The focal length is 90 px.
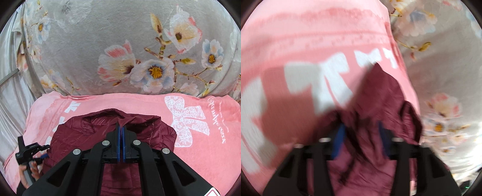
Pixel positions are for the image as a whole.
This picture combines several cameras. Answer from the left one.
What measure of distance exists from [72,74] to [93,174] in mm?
509

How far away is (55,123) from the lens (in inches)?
17.47

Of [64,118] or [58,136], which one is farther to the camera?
[64,118]

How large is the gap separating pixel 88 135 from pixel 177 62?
0.482 m

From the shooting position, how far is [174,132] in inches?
10.91

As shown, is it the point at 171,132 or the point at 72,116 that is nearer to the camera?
the point at 171,132

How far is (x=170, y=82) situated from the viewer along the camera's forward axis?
40.7 cm

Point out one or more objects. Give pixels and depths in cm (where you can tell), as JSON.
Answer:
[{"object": "pale curtain-like cloth", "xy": [10, 90]}, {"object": "maroon padded jacket", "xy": [93, 132]}, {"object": "pink towel blanket", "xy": [195, 151]}, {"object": "grey floral bed cover", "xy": [84, 63], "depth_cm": 37.7}]

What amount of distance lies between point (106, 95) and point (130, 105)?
16.1cm

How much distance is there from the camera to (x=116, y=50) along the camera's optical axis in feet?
1.051

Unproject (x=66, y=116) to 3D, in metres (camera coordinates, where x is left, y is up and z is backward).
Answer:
(0.326, -0.087, -0.480)

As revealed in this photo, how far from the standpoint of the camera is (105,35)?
277 mm

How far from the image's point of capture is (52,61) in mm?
386

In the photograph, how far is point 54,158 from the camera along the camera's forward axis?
9.91 inches

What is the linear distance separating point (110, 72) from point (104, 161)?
1.264 feet

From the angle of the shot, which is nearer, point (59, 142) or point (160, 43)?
point (160, 43)

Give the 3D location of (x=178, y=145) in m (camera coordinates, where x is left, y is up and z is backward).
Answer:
(-0.205, -0.156, -0.257)

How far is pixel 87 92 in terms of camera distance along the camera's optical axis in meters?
0.546
